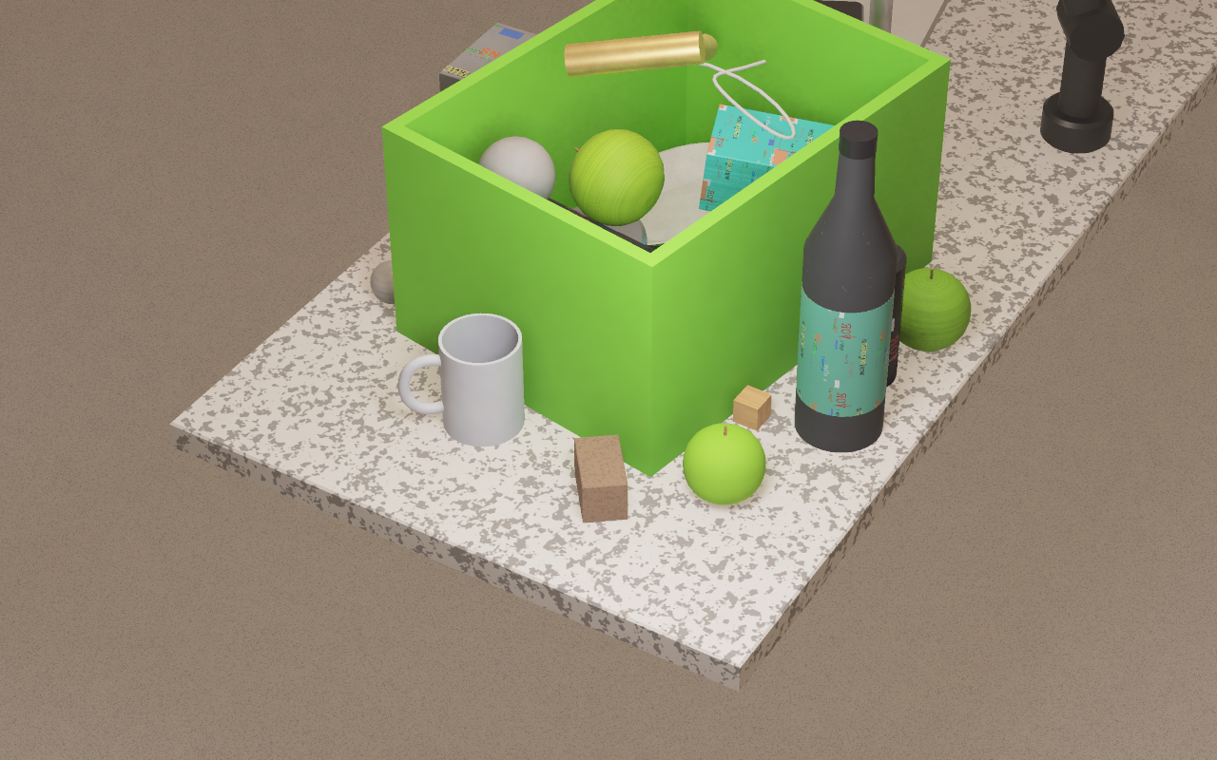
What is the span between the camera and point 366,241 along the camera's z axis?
370.7cm

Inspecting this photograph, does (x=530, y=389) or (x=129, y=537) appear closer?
(x=530, y=389)

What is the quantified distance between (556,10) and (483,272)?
2.115 m

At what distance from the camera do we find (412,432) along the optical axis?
217.8cm

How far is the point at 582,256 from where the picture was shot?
204.6 cm

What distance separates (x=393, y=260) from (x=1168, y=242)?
177.4 cm

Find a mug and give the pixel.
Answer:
(474,380)

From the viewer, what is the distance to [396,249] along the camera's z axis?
2.221m

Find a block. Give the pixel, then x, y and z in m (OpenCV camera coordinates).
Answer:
(752, 408), at (0.122, 0.024, 2.164)

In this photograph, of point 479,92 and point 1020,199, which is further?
point 1020,199

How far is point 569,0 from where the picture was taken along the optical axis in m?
4.226

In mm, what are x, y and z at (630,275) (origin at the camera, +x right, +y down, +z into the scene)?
(18, -82, 2016)

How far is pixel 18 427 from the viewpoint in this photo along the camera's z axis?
338.8cm

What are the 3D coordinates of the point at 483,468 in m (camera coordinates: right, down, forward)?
(-0.105, 0.075, 2.141)

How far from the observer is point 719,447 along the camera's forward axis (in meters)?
2.067

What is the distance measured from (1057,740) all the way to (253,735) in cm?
93.2

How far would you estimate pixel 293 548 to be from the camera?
3204 mm

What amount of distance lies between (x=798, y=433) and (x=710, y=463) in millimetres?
136

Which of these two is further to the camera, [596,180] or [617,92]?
[617,92]
